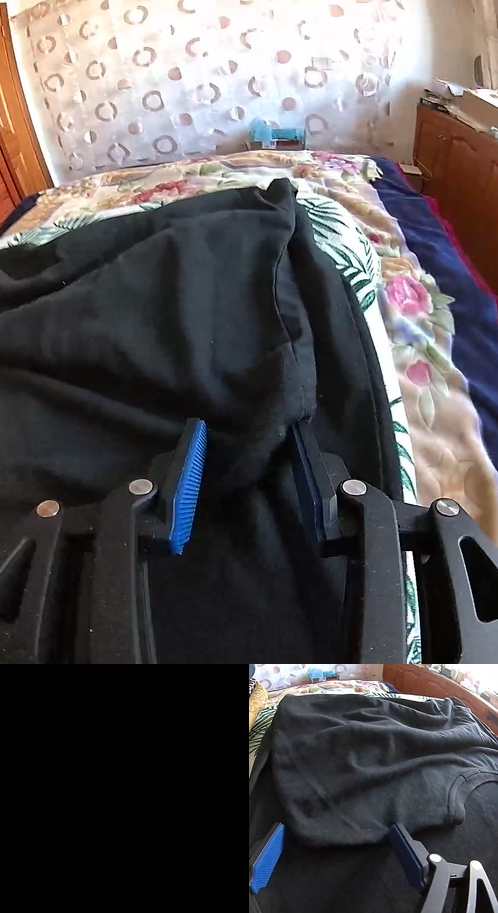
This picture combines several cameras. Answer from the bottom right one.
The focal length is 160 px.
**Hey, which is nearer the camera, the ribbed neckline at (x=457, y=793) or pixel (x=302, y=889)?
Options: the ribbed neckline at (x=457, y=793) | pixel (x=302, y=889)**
pixel (x=302, y=889)

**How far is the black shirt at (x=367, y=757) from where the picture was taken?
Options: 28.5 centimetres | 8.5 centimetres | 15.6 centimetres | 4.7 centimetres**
15.6 centimetres

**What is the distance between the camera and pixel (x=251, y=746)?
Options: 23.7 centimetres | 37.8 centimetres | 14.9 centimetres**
14.9 centimetres

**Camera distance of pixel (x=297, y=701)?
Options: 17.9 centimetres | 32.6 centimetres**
17.9 centimetres

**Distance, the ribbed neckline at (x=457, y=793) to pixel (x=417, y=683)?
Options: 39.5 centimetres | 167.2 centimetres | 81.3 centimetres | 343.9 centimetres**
167.2 centimetres

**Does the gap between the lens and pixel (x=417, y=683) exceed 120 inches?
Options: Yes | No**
No

